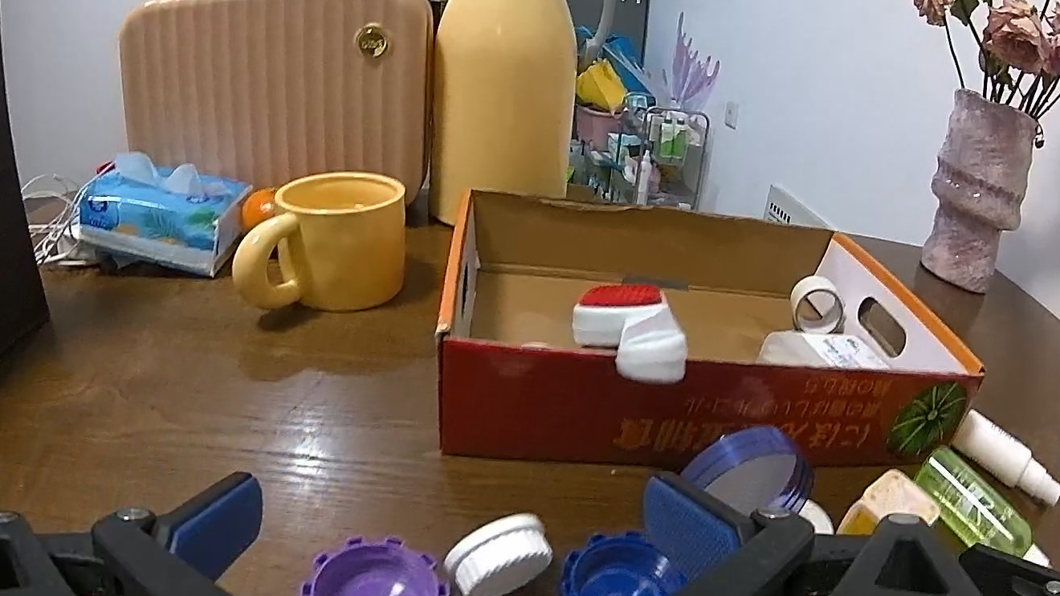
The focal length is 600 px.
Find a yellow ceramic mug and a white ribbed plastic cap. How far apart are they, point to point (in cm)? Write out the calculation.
Yellow ceramic mug: at (337, 252), depth ≈ 40.3 cm
White ribbed plastic cap: at (500, 554), depth ≈ 20.6 cm
Gap in the image plane ≈ 16.5 cm
Depth gap = 40.3 - 20.6 = 19.7 cm
Straight-line distance = √(gap in the image plane² + depth gap²) = √(16.5² + 19.7²) = 25.7 cm
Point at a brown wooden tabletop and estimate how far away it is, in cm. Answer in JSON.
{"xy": [215, 404], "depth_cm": 32.9}
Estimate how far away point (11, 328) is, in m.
0.358
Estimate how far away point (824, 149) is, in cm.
123.3
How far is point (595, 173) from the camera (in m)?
2.584
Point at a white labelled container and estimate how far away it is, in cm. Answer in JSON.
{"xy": [821, 348], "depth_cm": 31.9}
